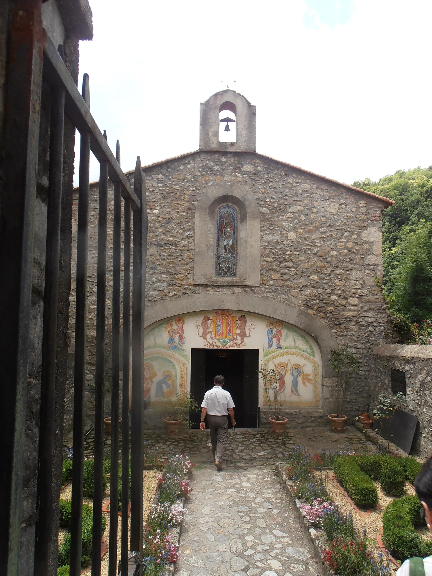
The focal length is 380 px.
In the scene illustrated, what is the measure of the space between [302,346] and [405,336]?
241cm

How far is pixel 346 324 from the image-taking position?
9070 millimetres

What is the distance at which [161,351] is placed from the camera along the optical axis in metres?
9.09

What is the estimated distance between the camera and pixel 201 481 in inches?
237

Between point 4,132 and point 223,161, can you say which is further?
point 223,161

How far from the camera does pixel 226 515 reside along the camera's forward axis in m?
4.96

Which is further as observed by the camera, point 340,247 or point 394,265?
point 394,265

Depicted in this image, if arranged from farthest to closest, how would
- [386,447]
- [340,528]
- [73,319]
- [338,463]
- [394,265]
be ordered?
[394,265], [73,319], [386,447], [338,463], [340,528]

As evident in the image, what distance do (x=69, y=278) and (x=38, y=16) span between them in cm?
81

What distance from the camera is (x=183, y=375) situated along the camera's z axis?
9070 millimetres

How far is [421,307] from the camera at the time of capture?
12188 mm

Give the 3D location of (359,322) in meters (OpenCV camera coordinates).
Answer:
(3.43, 0.81, 9.07)

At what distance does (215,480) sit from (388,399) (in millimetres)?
3947

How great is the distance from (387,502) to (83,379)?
5522mm

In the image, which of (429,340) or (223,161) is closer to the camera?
(429,340)

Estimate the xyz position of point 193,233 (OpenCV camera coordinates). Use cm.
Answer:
(-53, -132, 916)

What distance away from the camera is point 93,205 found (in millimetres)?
8961

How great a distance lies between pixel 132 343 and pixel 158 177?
312 inches

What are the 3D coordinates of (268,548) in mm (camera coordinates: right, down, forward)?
(584, 2905, 4238)

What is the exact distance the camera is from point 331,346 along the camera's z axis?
9.00 metres

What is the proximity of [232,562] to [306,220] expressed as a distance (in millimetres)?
7276

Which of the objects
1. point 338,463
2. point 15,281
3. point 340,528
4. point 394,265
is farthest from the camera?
point 394,265

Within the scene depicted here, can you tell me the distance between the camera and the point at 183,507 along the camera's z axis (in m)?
4.98
